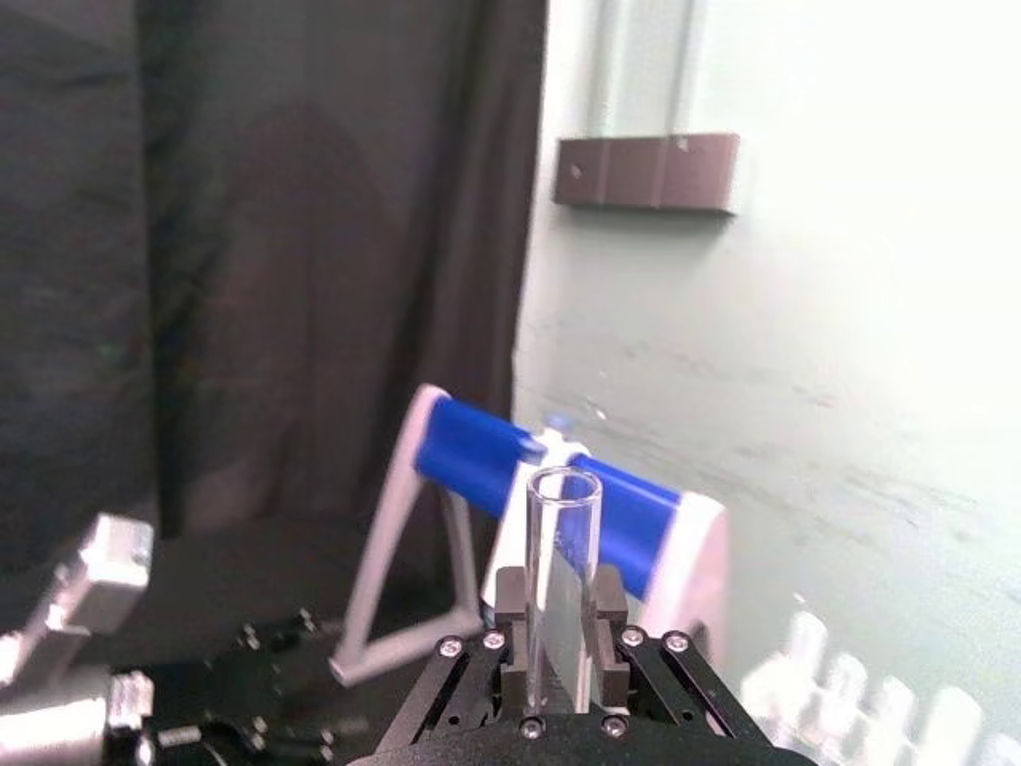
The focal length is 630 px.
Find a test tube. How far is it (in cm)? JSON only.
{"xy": [554, 578], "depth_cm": 13.7}
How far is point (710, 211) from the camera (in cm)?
73.9
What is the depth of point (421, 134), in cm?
84.4
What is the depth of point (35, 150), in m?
0.582
